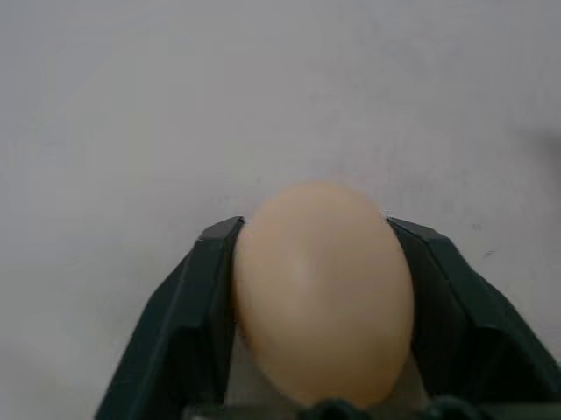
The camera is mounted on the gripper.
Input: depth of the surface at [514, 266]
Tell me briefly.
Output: The surface at [514, 266] is at a depth of 9.3 cm.
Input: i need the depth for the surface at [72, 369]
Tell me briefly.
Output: The distance between the lens and the surface at [72, 369] is 8.2 cm.
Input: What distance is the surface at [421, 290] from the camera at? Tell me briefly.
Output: The surface at [421, 290] is at a depth of 7.6 cm.
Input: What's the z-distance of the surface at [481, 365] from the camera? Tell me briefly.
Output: Looking through the camera, the surface at [481, 365] is about 6.2 cm away.
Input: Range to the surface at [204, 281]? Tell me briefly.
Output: The range from the camera to the surface at [204, 281] is 6.6 cm.
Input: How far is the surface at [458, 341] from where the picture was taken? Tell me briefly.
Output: The range from the camera to the surface at [458, 341] is 6.2 cm.
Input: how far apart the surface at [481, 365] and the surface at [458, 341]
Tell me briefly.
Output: The surface at [481, 365] and the surface at [458, 341] sit about 0.6 cm from each other.
